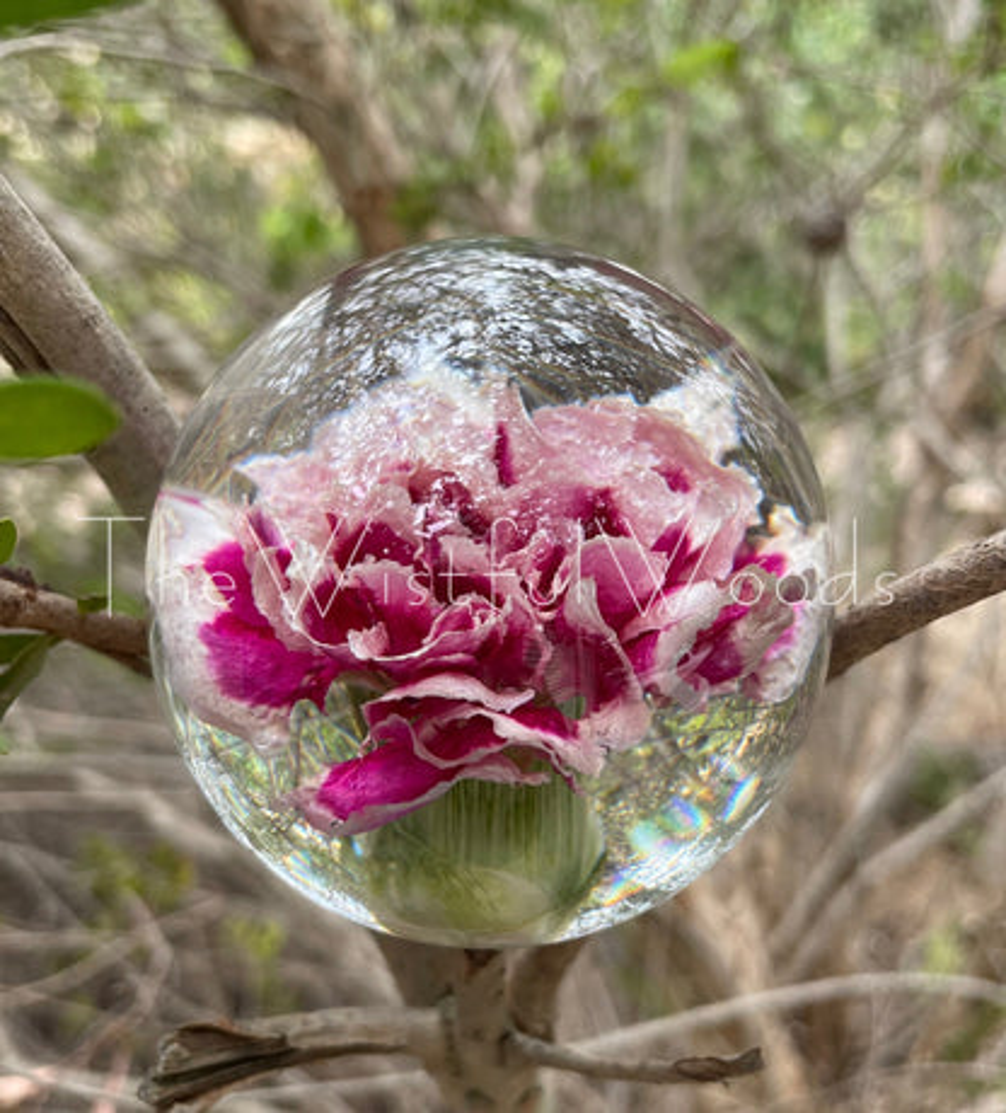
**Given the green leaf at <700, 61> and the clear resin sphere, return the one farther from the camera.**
The green leaf lies farther out.

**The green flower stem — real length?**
2.7 cm or so.

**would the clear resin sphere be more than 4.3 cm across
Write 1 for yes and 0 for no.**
1

